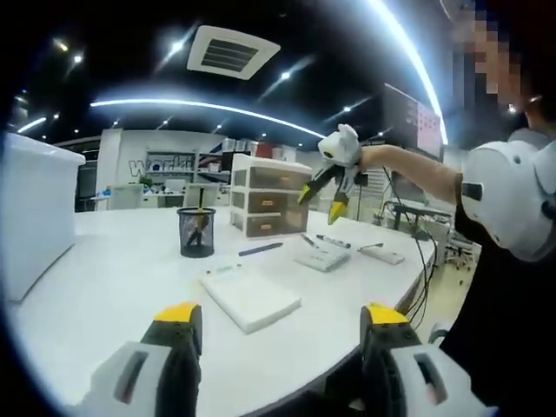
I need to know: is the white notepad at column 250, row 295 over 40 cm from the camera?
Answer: No.
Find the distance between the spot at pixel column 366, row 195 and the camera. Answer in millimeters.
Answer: Roughly 4887 mm.
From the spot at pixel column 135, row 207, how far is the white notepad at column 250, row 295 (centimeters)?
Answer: About 232.4 cm.
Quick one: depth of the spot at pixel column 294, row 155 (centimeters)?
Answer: It's 621.1 cm away.
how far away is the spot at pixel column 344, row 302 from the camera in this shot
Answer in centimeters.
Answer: 24.3 cm from the camera.
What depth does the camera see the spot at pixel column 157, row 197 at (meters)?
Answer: I'd say 2.262 m.
